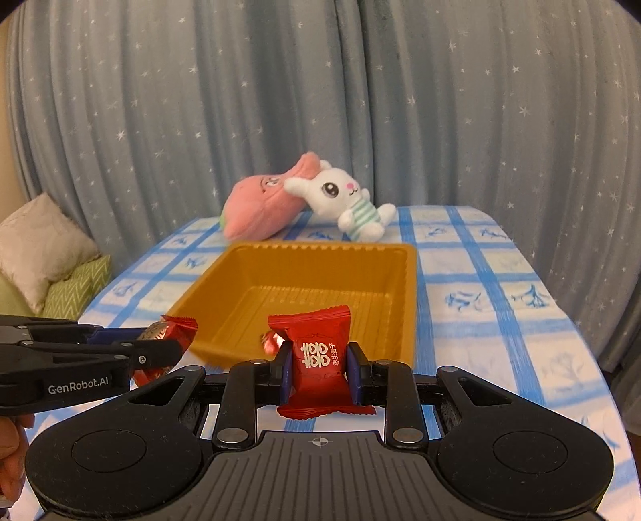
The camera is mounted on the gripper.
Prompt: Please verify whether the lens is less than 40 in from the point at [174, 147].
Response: Yes.

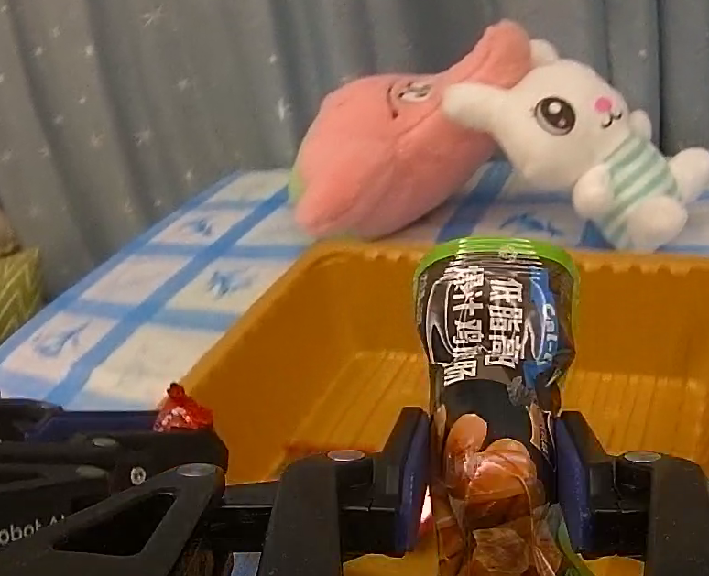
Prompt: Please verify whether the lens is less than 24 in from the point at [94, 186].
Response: No.

